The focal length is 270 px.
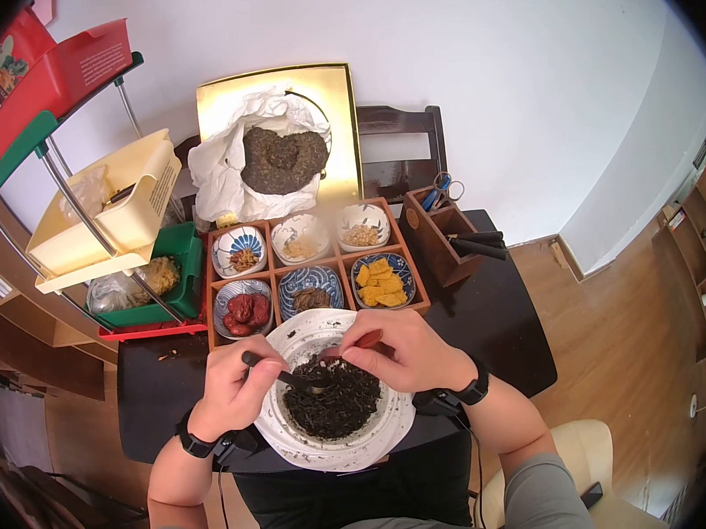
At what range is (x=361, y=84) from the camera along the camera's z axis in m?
0.494

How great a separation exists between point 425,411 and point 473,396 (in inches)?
2.57

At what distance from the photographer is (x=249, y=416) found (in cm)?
21.3

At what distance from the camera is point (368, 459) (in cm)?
27.3

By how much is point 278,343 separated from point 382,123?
46.2 centimetres

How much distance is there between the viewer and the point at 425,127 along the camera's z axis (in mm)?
527

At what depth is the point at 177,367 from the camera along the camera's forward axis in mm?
356

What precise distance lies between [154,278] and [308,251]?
0.286 metres

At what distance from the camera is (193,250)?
15.00 inches

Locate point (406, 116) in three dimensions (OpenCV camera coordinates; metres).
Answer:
(0.116, -0.319, 0.513)

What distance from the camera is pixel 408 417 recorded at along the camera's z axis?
300mm

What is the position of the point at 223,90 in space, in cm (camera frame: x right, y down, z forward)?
(-22.6, -30.9, 36.2)

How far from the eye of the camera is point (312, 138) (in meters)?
0.439

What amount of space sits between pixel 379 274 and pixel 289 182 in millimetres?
224

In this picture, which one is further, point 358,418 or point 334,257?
point 334,257

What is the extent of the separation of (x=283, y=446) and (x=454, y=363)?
9.07 inches

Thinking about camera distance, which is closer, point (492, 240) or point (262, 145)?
point (492, 240)

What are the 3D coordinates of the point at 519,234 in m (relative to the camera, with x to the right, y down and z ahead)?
(1.020, -0.188, 1.424)

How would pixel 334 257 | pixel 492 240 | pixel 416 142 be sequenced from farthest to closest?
pixel 416 142 > pixel 334 257 > pixel 492 240

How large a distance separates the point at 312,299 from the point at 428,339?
8.38 inches

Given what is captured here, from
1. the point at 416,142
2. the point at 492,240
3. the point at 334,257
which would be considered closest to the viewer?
the point at 492,240

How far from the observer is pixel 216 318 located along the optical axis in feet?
1.199
